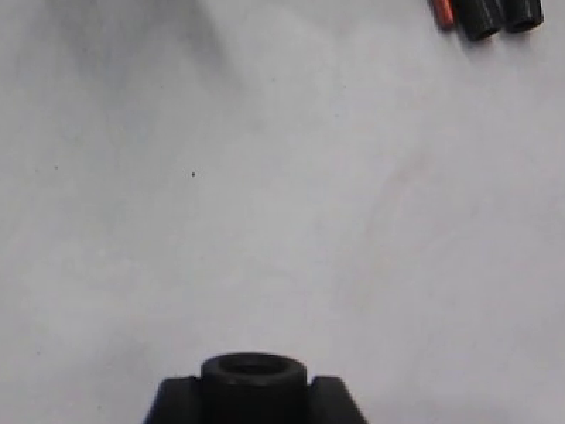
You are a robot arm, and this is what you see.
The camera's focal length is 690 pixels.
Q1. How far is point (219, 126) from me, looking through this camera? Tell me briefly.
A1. From the viewpoint of this photo, point (219, 126) is 315mm away.

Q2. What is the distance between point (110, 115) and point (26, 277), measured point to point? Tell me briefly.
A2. The estimated distance from point (26, 277) to point (110, 115) is 79mm.

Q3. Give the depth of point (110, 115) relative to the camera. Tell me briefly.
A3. The camera sees point (110, 115) at a depth of 303mm.

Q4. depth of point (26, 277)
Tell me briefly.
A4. The camera sees point (26, 277) at a depth of 281mm.

